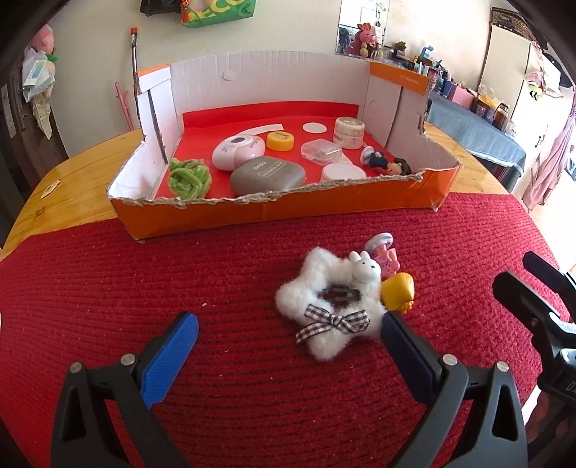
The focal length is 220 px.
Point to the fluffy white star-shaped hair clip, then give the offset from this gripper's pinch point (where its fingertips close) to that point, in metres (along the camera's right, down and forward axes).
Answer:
(324, 306), offset (0.019, -0.006, -0.022)

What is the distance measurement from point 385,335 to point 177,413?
11.5 centimetres

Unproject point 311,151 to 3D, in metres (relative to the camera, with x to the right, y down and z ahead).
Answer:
(0.023, -0.098, 0.203)

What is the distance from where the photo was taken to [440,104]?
529 mm

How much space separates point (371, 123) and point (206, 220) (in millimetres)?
271

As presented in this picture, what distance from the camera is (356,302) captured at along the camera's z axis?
110 mm

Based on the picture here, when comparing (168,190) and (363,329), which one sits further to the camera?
(168,190)

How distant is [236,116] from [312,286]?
265 mm

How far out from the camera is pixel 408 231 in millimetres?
161

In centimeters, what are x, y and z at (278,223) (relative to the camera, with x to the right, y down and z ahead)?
(-0.7, -1.9, 15.9)

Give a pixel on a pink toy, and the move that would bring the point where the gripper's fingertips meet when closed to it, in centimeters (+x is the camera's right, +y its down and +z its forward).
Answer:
[385,257], offset (6.0, -3.0, -0.5)

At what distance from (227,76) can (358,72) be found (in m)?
0.18

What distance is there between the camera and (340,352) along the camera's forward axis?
4.18 inches

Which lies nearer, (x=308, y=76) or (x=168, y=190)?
(x=168, y=190)

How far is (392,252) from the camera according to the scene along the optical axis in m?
0.13

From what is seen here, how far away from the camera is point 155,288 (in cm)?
12.2

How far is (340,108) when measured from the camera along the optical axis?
0.28 m

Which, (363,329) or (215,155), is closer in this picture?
(363,329)

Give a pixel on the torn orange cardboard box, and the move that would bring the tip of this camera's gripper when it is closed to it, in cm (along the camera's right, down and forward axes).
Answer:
[288, 212], offset (0.0, -6.0, 1.5)

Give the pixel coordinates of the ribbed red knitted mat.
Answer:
(108, 288)

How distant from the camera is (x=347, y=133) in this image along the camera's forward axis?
0.22m
